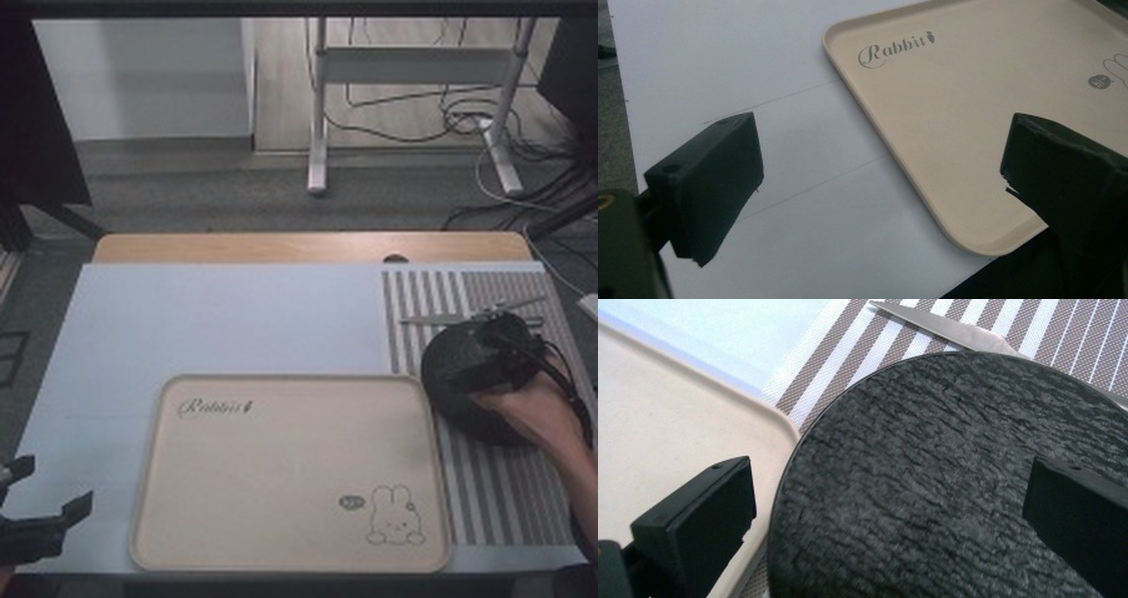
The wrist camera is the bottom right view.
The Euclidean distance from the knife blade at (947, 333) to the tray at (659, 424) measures 20.0 cm.
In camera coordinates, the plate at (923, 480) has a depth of 14.6 cm.
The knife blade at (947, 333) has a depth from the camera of 18.8 cm.
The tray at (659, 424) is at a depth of 17.3 cm.
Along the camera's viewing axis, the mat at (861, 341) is 19.1 cm out.
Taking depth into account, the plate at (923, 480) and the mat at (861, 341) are 10.8 cm apart.
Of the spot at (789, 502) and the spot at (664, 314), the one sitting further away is the spot at (664, 314).
